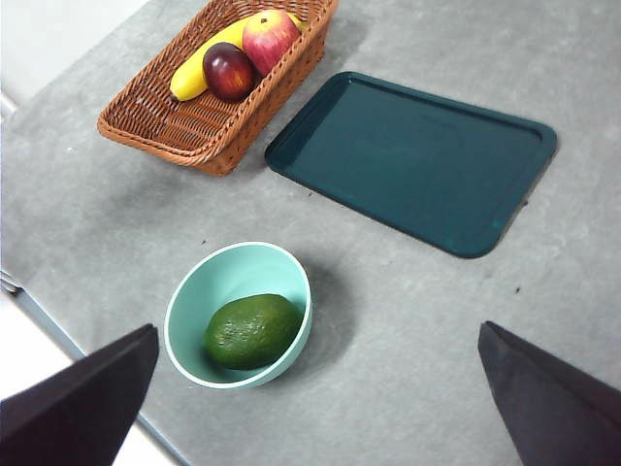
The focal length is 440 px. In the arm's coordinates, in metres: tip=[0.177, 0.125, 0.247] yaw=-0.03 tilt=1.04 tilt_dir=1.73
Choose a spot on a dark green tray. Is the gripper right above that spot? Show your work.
Dark green tray: at (412, 160)
Going straight down, the gripper lands: below the image
Offset right in the image ≈ 0.033 m
Offset up in the image ≈ 0.271 m
Image right, in the arm's axes = (cos(yaw), sin(yaw)) = (cos(-0.03), sin(-0.03)) = (1.000, -0.030)
Image up, in the arm's axes = (-sin(yaw), cos(yaw)) = (0.030, 1.000)
Move = offset right × image right + offset up × image up = 0.033 × (1.000, -0.030) + 0.271 × (0.030, 1.000) = (0.041, 0.270) m
Goal = tip + move = (0.177, 0.125) + (0.041, 0.270) = (0.218, 0.395) m
Distance to move = √(0.041² + 0.270²) = 0.273 m
Lined up (within 0.02 m)? 0.273 ≥ 0.02, so no
